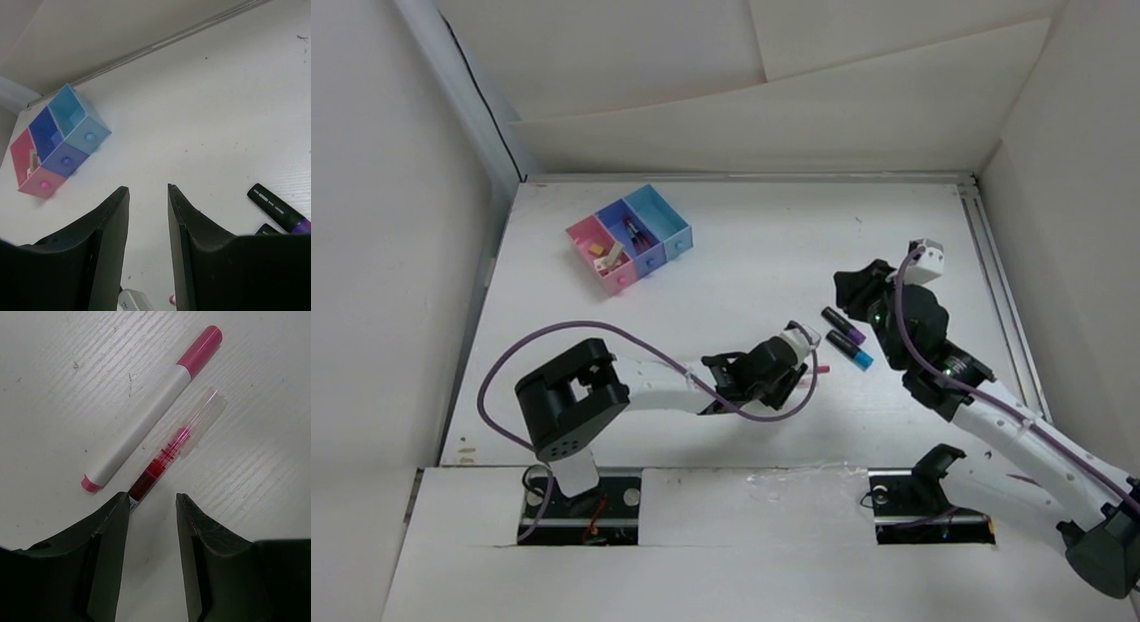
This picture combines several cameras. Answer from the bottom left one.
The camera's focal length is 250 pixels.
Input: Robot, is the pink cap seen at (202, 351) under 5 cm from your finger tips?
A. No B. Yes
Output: A. No
